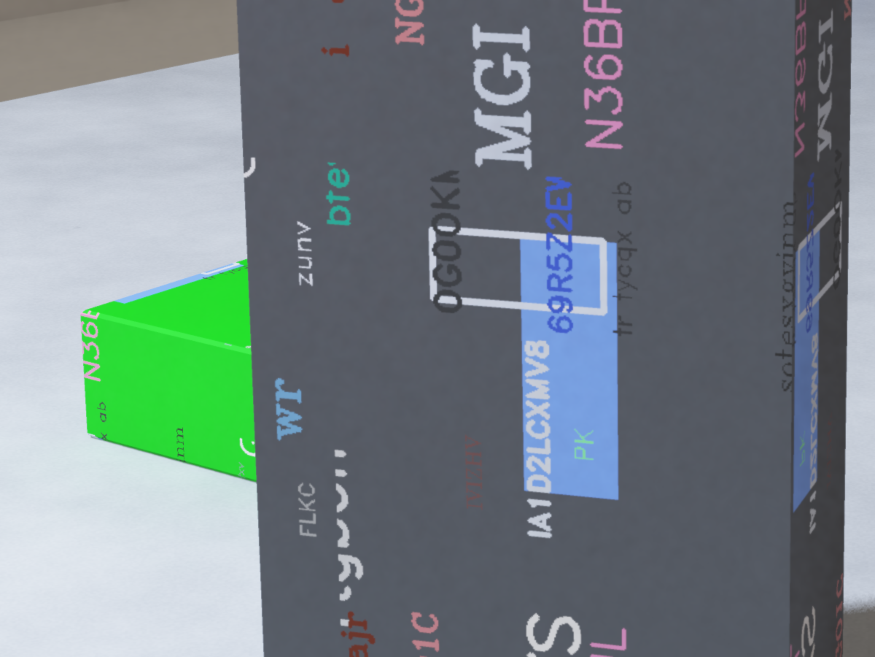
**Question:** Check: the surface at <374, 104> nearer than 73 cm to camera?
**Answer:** Yes

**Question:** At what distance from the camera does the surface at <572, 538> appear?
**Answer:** 49.8 cm

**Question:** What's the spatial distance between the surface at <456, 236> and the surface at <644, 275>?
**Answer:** 3.0 cm

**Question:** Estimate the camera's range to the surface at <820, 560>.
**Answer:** 50.7 cm

